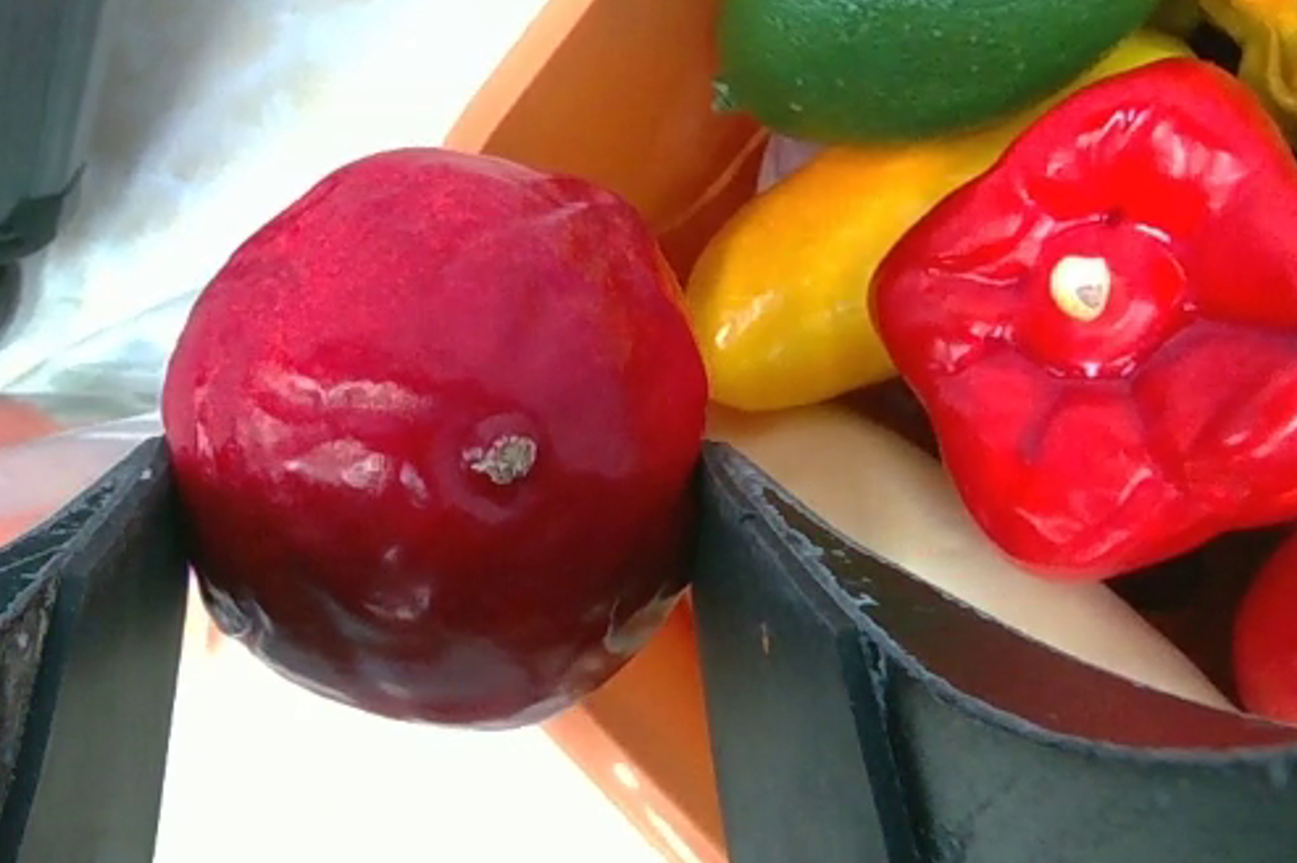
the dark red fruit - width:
61 mm.
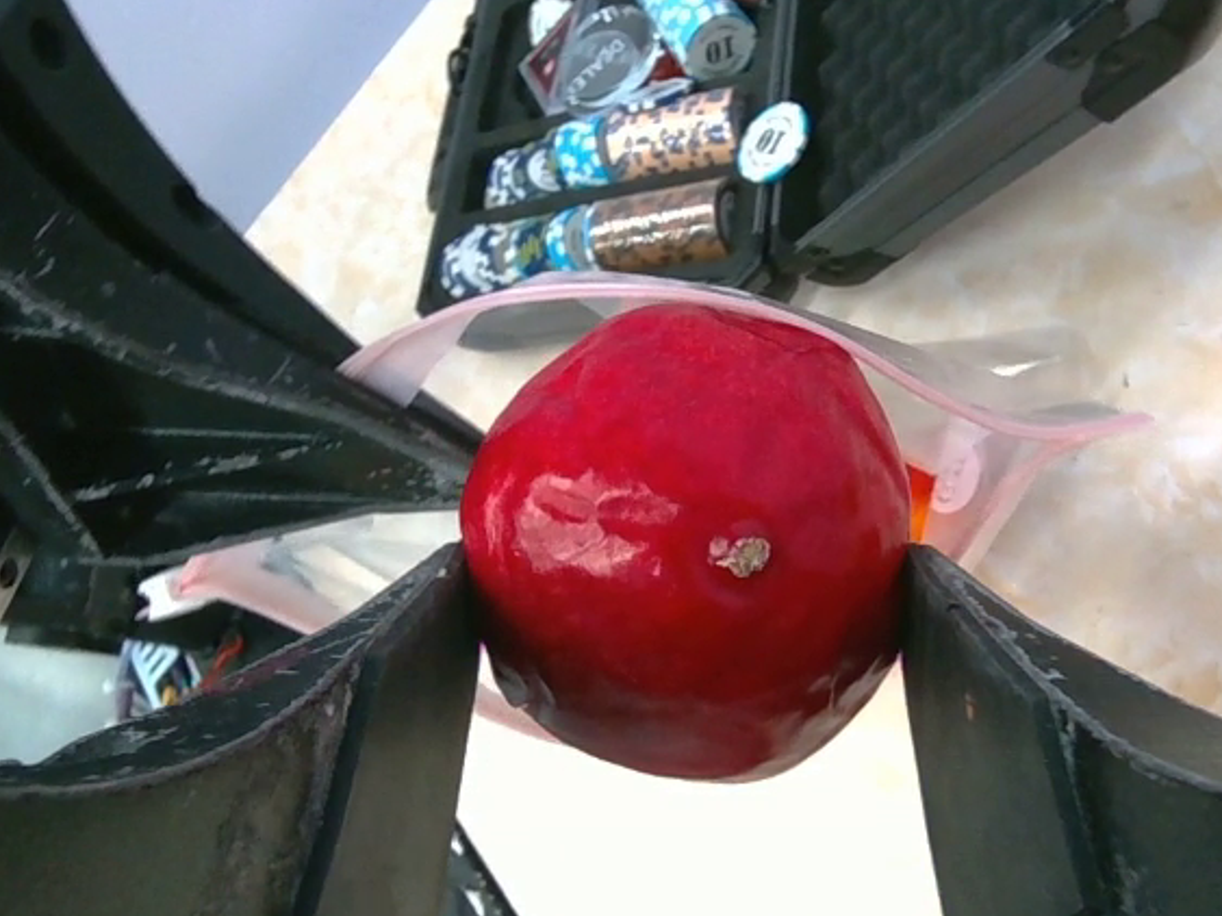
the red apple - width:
62 mm.
